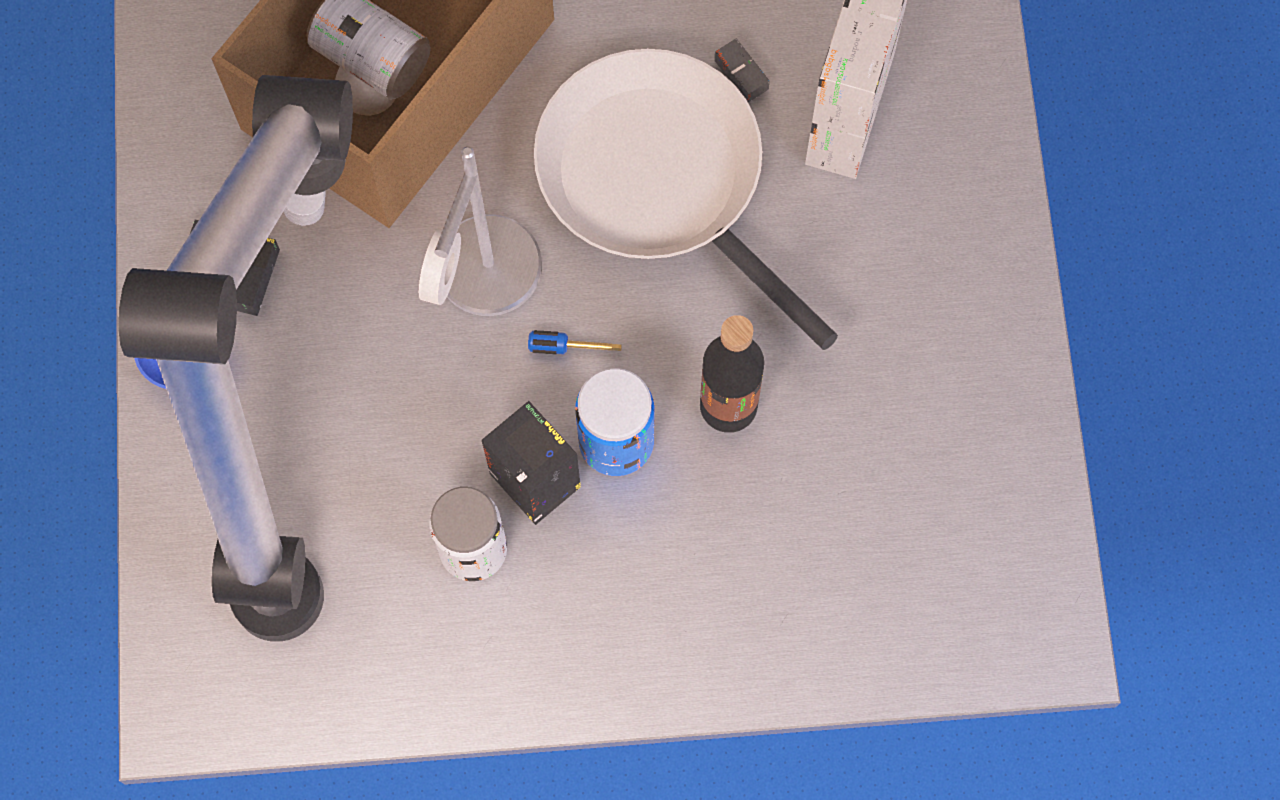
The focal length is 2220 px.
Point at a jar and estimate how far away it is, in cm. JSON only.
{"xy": [468, 533], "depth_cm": 212.1}
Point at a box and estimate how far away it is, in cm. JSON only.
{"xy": [853, 83], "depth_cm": 217.1}
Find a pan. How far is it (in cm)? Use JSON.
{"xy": [658, 164], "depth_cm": 237.0}
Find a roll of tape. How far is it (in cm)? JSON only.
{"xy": [438, 271], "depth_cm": 209.2}
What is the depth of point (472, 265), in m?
2.33
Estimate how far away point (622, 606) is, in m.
2.23
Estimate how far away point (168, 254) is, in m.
2.35
